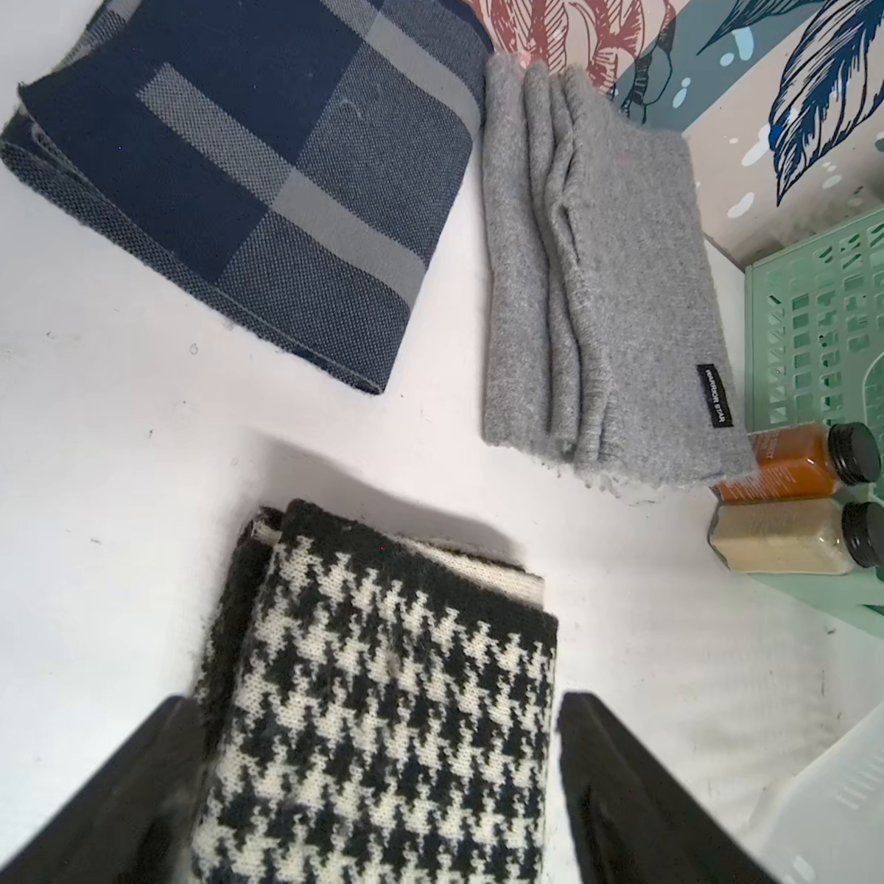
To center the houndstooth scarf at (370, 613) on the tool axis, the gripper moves 0.5 centimeters left and 8.6 centimeters down.
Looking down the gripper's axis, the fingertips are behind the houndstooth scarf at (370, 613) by 10.7 centimeters.
